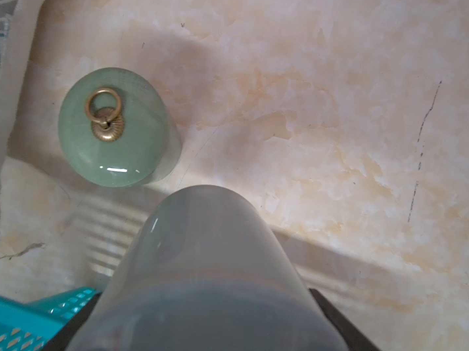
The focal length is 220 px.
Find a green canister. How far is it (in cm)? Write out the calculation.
Location: (119, 138)
Opposite edges: (65, 155), (165, 106)
Size in pixels = √((165 - 65)² + (155 - 106)²) = 111 px
Physical size ≈ 7.8 cm
Distance from the camera = focal length · physical size / size in pixels = 220 · 7.8 / 111 = 15.5 cm
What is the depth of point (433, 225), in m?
0.24
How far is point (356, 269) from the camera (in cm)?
24.1
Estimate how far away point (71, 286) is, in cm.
24.2
